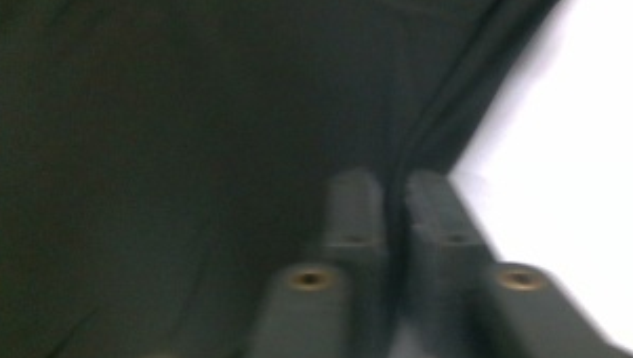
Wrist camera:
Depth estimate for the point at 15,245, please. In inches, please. around 6.3 inches
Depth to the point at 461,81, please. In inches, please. around 5.8 inches
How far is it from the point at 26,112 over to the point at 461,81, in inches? around 6.6 inches
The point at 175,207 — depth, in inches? around 6.0 inches
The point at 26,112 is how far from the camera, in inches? around 7.3 inches
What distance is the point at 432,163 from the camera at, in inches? around 5.4 inches
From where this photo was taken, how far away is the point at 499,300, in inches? around 2.4 inches
